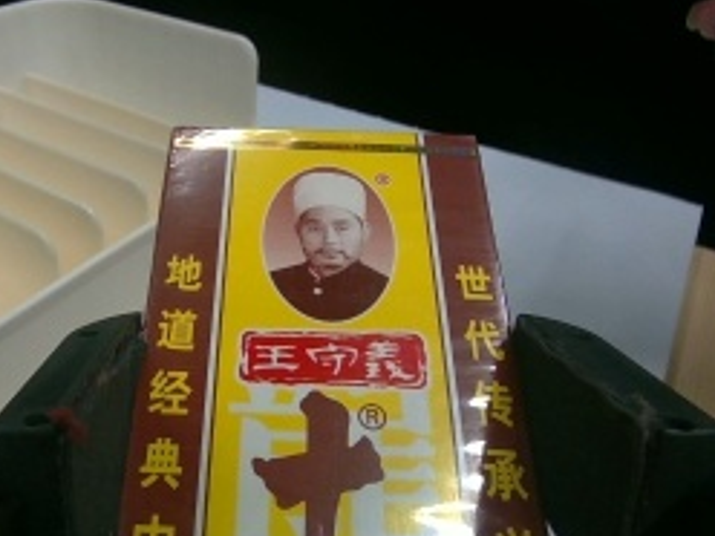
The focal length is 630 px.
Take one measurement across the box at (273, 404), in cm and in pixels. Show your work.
Actual span: about 5.1 cm
Edges: (137, 406), (521, 403)
Span in the image = sqrt((521 - 137)^2 + (406 - 403)^2) = 384 px
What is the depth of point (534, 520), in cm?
7.6
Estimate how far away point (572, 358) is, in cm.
7.8
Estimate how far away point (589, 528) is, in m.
0.071
